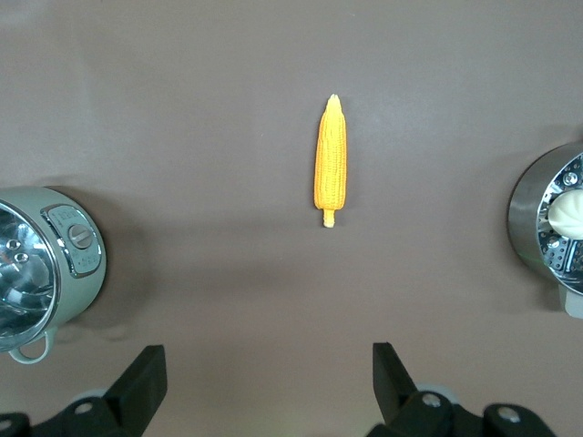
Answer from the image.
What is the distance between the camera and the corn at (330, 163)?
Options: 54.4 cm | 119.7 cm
54.4 cm

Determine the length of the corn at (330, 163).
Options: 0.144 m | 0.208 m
0.208 m

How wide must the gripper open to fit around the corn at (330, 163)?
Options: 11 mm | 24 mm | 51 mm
51 mm

